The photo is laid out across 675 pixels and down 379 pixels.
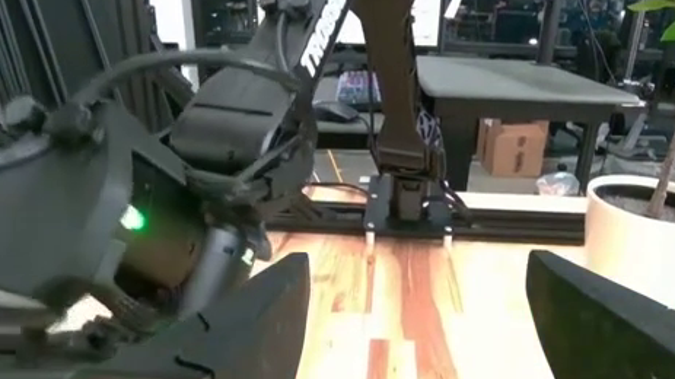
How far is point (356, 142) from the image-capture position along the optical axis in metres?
0.984

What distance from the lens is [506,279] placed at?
21.53 inches

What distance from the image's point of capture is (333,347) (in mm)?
447

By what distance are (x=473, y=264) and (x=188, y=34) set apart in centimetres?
315.8

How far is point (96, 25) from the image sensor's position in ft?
8.295

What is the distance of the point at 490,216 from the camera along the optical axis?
683 millimetres

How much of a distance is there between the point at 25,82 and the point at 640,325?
2.847 m

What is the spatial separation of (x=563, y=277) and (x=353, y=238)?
564mm

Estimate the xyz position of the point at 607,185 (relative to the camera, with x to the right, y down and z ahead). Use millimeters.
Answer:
(283, -4, 472)

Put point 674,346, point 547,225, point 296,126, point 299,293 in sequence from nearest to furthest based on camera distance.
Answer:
1. point 674,346
2. point 299,293
3. point 296,126
4. point 547,225

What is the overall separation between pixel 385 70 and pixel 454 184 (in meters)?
0.530

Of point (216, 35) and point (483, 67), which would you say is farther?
point (216, 35)

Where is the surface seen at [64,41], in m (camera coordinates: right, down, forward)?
(-1.319, -0.721, 2.408)

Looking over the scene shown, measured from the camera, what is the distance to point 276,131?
0.802ft

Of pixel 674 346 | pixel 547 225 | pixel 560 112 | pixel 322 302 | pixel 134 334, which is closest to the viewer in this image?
pixel 674 346

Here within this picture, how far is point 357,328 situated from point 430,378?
92 mm

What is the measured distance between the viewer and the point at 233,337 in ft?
0.219

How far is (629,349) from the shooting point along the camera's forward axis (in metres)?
0.066

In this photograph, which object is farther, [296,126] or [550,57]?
[550,57]

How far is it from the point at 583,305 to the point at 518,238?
1.956 ft

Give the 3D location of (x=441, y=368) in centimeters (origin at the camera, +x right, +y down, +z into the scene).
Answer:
(9.3, 16.0, 41.7)

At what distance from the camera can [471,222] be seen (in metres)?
0.661

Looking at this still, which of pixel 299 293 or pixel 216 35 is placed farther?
pixel 216 35
